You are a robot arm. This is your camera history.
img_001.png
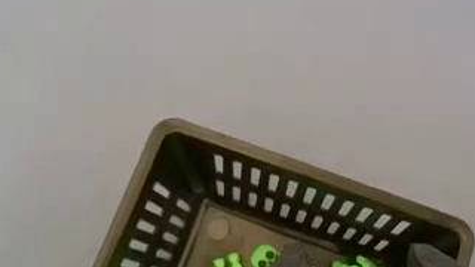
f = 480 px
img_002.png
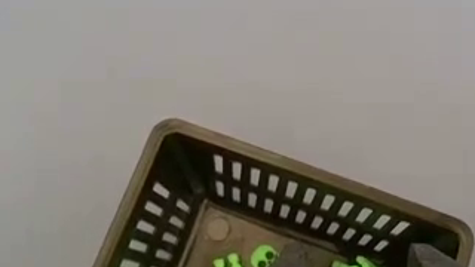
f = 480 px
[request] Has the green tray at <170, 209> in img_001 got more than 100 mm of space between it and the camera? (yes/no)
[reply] Yes.
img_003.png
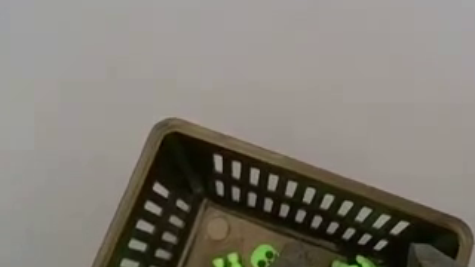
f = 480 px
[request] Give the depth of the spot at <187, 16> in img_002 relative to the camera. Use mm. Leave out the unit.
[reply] 235
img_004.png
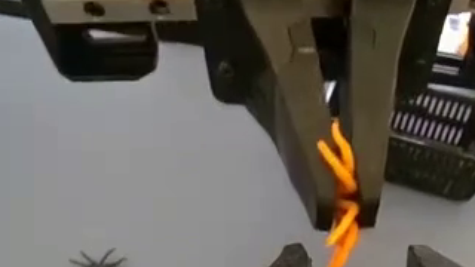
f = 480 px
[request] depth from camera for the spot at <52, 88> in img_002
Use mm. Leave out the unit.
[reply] 227
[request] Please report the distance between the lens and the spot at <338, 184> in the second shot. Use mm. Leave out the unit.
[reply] 155
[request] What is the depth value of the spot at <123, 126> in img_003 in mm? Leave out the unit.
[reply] 219
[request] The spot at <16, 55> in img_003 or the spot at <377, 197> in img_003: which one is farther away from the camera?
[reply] spot at <16, 55> in img_003
